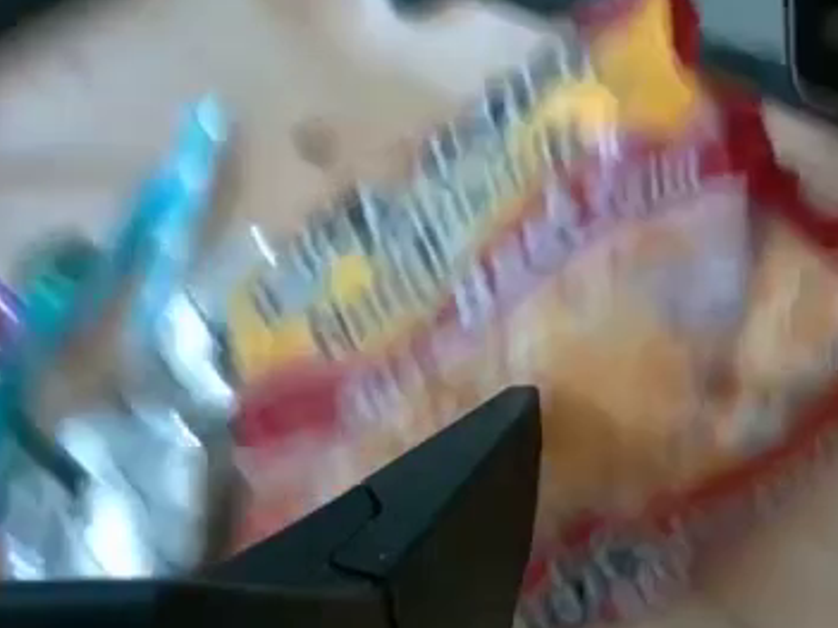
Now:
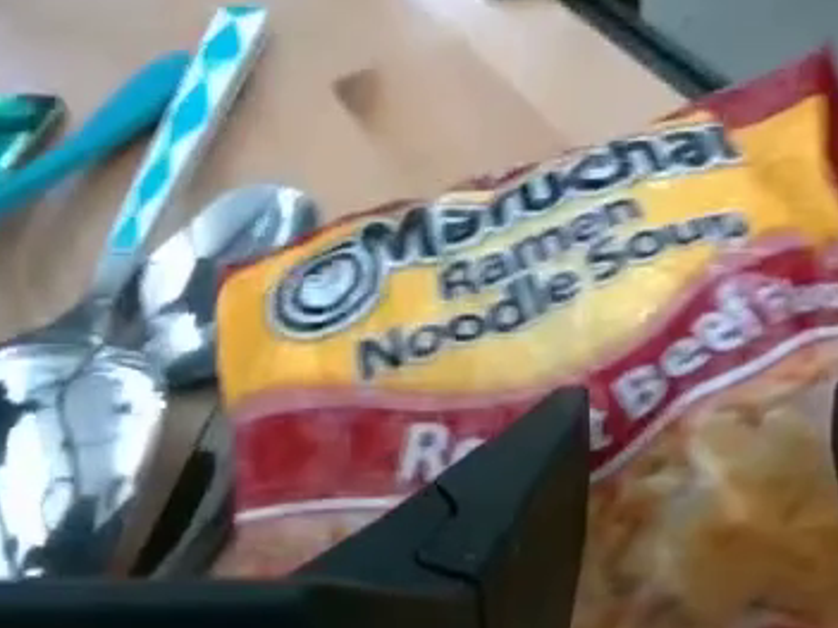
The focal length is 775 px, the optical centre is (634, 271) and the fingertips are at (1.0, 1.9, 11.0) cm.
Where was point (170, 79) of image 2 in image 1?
[160, 184]
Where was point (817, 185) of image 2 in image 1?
[667, 70]
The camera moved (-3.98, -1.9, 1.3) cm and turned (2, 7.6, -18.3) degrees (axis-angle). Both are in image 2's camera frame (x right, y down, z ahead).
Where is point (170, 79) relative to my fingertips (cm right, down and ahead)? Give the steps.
Same point in image 1: (160, 184)
Lens distortion: small
Corrected for the turn = (160, 184) rotated by (-2, -7.6, 18.3) degrees = (65, 30)
Parallax in x = 65 - 170 = -105 px
Pixels from centre = 65 - 634 = -569 px
Depth = (focal length * move right - pixels from centre * move ahead) / parallax = (775 * (-3.98) - (-569) * 1.3) / (-105) = (-3084.5 - (-739.7)) / (-105) = -2344.8 / (-105) = 22.3 cm
Right of the camera: about -13.5 cm
Down from the camera: about -5.6 cm
Offset = (right, down, depth) - fingertips = (-13.5, -5.6, 22.3) - (1.0, 1.9, 11.0) = (-14.5, -7.5, 11.3) cm
Between the fingers? no
